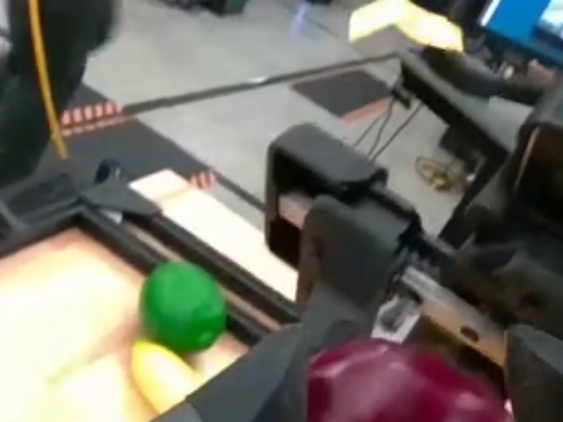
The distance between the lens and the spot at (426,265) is 18.0 cm.
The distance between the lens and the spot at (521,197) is 16.1 cm.
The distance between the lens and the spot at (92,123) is 245.8 cm.
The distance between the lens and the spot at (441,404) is 10.4 cm.
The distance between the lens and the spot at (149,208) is 62.3 cm.
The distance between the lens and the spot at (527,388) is 8.8 cm.
